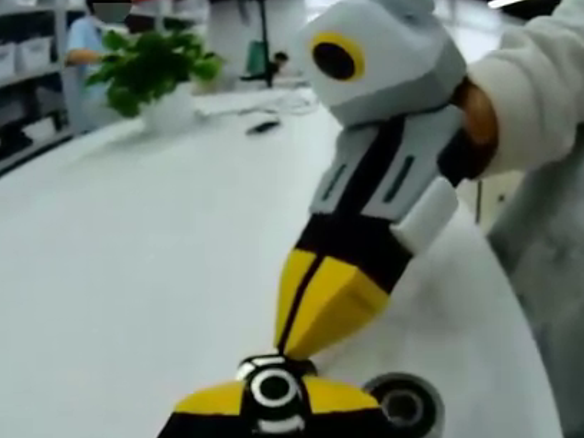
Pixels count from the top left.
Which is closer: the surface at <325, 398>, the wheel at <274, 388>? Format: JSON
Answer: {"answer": "surface at <325, 398>"}
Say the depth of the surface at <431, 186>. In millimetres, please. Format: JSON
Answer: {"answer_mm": 106}
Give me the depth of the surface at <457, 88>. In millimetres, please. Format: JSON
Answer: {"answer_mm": 127}
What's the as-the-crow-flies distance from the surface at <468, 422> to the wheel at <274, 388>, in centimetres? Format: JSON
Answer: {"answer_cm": 9.9}
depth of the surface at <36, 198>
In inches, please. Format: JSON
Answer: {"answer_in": 15.9}
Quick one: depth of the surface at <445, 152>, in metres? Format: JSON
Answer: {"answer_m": 0.109}
